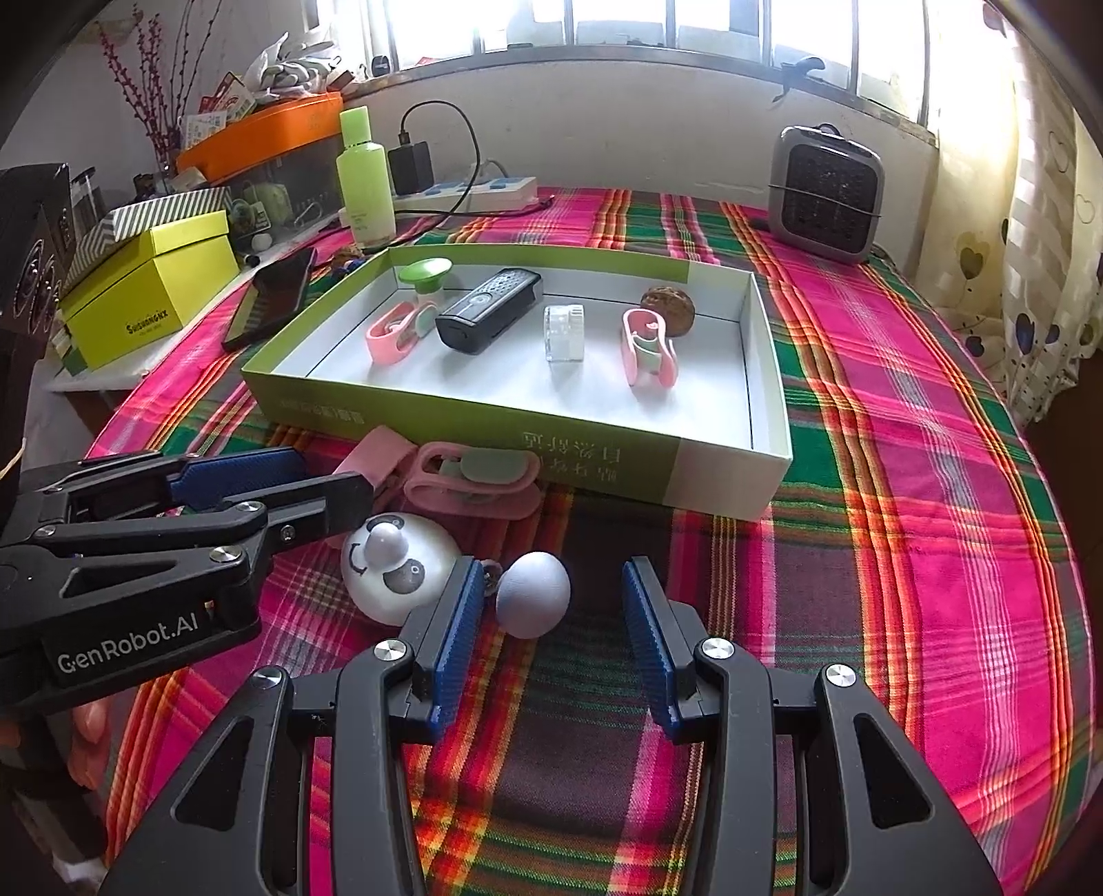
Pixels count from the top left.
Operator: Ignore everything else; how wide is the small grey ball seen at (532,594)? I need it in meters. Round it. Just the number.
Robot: 0.02
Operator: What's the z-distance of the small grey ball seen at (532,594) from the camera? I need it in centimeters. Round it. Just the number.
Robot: 11
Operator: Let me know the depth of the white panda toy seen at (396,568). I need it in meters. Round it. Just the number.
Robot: 0.12
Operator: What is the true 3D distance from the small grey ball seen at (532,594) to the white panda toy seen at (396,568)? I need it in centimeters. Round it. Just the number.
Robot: 4
